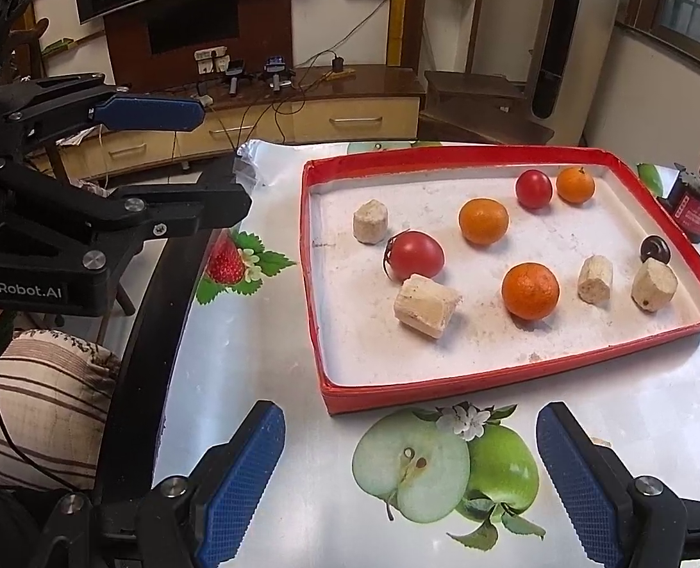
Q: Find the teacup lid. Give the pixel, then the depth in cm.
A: Not visible.
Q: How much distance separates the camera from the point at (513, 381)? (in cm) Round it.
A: 19
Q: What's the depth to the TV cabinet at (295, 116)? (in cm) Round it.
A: 166
